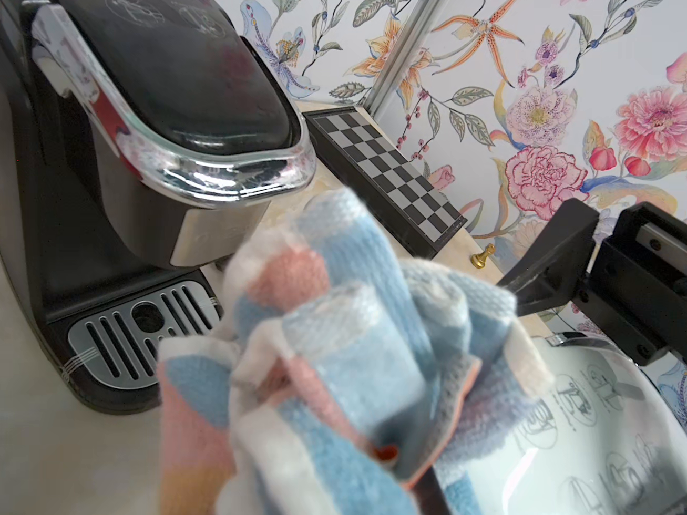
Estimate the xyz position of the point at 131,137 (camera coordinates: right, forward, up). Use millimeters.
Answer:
(-76, 137, 41)

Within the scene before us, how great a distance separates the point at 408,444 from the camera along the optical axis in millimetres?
66

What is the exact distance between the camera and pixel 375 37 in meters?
0.740

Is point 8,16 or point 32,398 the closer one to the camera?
point 8,16

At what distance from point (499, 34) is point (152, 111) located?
0.737 metres

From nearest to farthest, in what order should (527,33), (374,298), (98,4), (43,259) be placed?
(374,298) < (98,4) < (43,259) < (527,33)

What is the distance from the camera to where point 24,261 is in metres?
0.245

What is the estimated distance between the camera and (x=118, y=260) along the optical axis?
0.288 metres

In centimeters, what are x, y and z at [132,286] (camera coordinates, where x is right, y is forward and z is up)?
(-17.2, 31.2, -2.2)

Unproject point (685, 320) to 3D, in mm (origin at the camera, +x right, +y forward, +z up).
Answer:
(155, 146, -27)

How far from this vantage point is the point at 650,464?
0.127m

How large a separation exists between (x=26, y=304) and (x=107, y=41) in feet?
0.712

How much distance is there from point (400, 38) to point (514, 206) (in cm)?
43.4

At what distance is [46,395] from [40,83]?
0.204 meters

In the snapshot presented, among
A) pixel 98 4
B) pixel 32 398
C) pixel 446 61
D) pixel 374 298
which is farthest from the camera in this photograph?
pixel 446 61

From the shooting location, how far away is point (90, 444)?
265 mm

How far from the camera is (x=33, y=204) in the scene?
8.42 inches

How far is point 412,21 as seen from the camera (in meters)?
0.754

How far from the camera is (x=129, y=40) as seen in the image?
15.3cm

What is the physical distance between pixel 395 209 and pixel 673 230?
16.59 inches

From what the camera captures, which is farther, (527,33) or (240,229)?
(527,33)

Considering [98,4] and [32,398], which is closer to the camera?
[98,4]

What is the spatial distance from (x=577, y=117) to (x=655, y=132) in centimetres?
12.1
